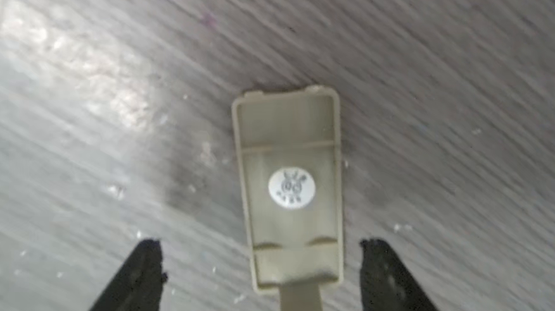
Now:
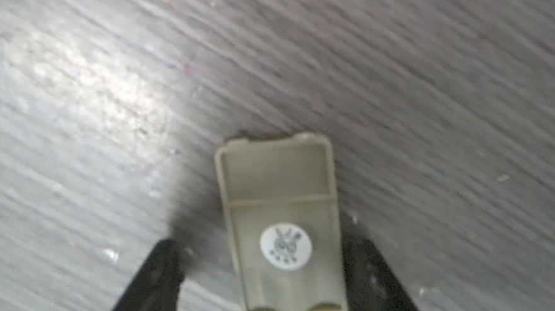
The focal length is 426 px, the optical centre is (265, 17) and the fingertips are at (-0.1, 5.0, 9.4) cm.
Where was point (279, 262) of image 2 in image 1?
[285, 202]
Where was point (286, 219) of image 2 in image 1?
[293, 163]
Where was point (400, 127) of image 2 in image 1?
[395, 83]
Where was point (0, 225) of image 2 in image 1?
[5, 161]
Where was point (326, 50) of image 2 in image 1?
[338, 10]
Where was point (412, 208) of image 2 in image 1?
[397, 155]
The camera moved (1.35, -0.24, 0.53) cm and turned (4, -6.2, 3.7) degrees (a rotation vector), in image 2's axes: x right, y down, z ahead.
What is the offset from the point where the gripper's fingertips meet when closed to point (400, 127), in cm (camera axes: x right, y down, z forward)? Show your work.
In image 1: (395, 83)
Lens distortion: small
With the camera's turn undone = (395, 83) rotated by (-4, 6.2, -3.7) degrees = (455, 107)
Parallax in x = 455 - 400 = 55 px
Pixels from centre = 455 - 265 = 190 px
Depth = (focal length * move right - pixels from centre * move ahead) / parallax = (426 * 1.35 - 190 * 0.53) / 55 = (575.1 - 100.7) / 55 = 474.4 / 55 = 8.6 cm
Right of the camera = (x - centre x) * depth / focal length = (400 - 265) * 8.6 / 426 = 2.7 cm
Down from the camera = (y - centre y) * depth / focal length = (127 - 17) * 8.6 / 426 = 2.2 cm
From the fingertips = (right, down, depth) - fingertips = (2.7, 2.2, 8.6) - (-0.1, 5.0, 9.4) = (2.8, -2.8, -0.8) cm
Between the fingers? no
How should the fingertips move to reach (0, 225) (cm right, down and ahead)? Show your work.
In image 1: (5, 161)
Lens distortion: small
With the camera's turn undone = (5, 161) rotated by (-4, 6.2, -3.7) degrees = (69, 200)
Parallax in x = 69 - 0 = 69 px
Pixels from centre = 69 - 265 = -196 px
Depth = (focal length * move right - pixels from centre * move ahead) / parallax = (426 * 1.35 - (-196) * 0.53) / 69 = (575.1 - (-103.88)) / 69 = 678.98 / 69 = 9.8 cm
Right of the camera ≈ -6.1 cm
Down from the camera ≈ 4.5 cm
From the fingertips = (right, down, depth) - fingertips = (-6.1, 4.5, 9.8) - (-0.1, 5.0, 9.4) = (-6.0, -0.5, 0.4) cm
Between the fingers? no
